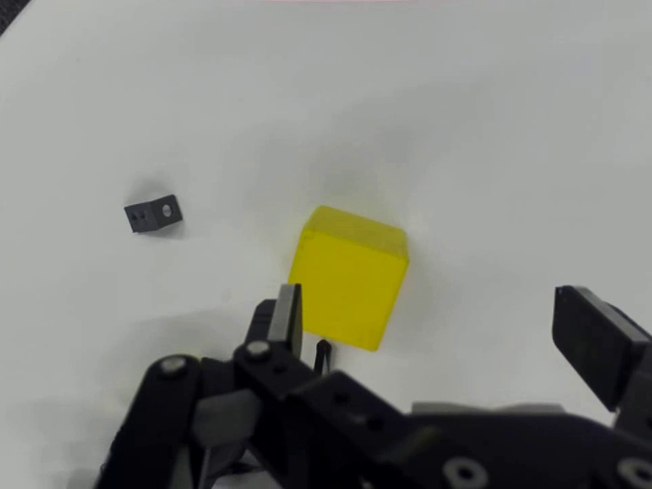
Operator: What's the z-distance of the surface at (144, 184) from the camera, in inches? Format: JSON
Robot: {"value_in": 10.3}
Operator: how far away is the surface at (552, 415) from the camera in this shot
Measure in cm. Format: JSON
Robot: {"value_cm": 8.6}
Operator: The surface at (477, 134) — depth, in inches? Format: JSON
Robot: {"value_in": 9.1}
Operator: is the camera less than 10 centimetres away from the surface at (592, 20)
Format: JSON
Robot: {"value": false}
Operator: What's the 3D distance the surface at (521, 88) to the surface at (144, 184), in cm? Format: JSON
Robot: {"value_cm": 20.4}
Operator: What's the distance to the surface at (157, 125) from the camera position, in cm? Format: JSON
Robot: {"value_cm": 25.0}
